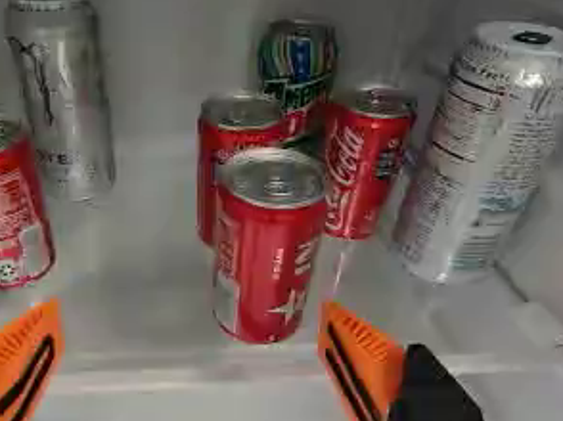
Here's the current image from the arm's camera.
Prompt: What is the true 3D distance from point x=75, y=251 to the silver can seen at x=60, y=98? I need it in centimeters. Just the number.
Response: 11.9

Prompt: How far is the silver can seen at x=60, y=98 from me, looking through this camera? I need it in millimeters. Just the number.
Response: 304

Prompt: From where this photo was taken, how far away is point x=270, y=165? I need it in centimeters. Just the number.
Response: 24.5

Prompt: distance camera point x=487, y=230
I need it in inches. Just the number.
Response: 12.1

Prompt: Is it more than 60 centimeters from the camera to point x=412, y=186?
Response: no

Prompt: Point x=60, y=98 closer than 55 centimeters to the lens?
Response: yes

